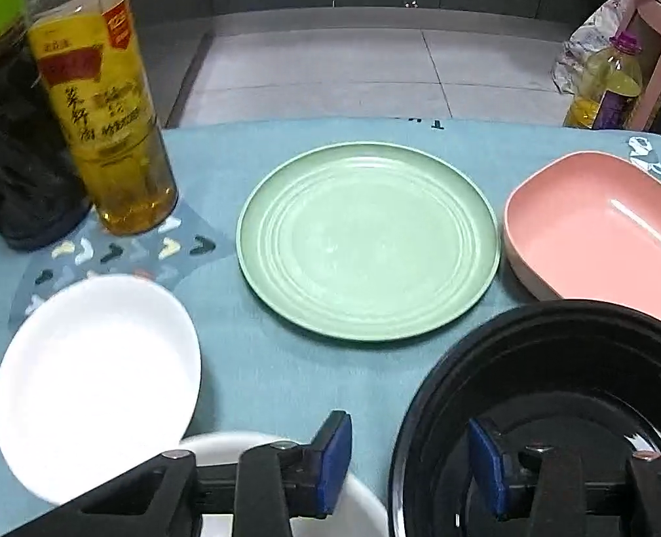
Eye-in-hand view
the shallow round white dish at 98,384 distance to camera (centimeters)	21.9
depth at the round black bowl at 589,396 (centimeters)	20.9
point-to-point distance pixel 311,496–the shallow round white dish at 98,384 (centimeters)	16.7
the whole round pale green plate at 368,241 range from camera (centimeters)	28.1
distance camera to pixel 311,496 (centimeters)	9.5
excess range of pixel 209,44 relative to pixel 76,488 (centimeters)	133.9
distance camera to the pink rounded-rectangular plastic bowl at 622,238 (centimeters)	27.7
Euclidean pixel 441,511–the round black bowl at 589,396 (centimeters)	9.4
